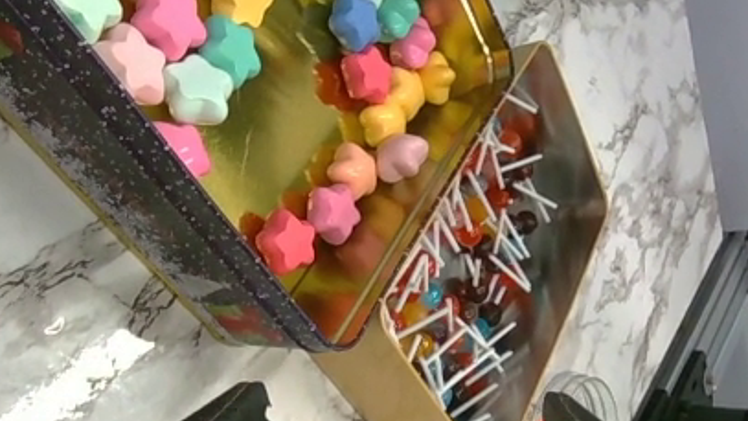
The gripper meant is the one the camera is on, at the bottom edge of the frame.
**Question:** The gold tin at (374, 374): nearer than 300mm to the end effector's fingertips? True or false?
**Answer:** True.

